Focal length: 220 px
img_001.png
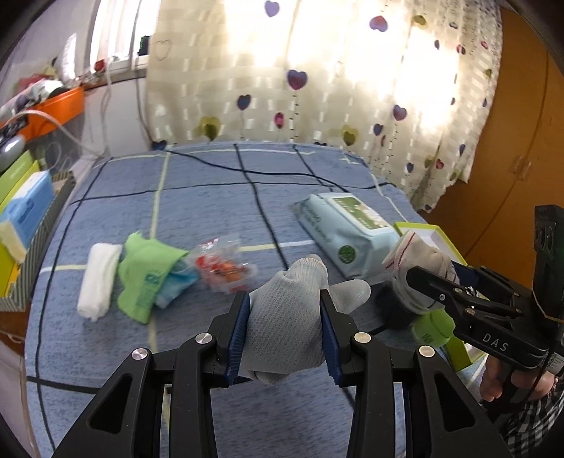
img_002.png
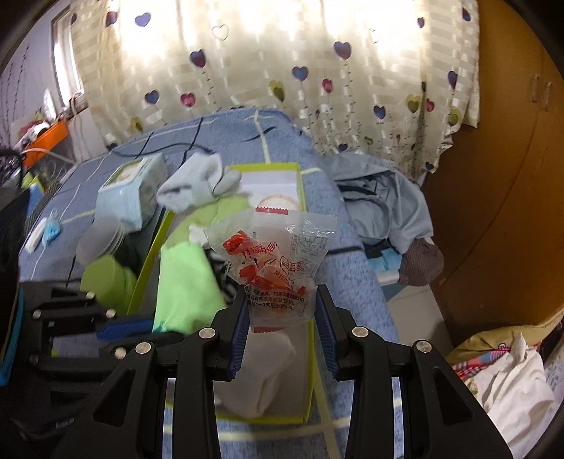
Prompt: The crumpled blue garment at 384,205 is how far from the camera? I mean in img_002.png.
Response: 59.7 cm.

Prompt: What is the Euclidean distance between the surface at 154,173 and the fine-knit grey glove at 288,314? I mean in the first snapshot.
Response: 41.5 cm.

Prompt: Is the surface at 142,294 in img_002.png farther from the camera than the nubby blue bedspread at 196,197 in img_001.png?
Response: Nope.

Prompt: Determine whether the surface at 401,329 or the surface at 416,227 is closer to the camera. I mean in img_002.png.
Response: The surface at 416,227.

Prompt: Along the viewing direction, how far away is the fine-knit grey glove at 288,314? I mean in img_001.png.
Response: 9.6 cm.

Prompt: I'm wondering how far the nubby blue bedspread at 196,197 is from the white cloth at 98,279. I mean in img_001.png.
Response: 20.8 cm.

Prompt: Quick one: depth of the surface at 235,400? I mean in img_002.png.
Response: 10.4 cm.

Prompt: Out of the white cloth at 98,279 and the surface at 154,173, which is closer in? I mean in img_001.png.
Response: The white cloth at 98,279.

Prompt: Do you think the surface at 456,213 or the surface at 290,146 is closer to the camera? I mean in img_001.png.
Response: The surface at 290,146.

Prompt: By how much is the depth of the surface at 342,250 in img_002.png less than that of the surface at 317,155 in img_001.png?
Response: 35.2 cm.

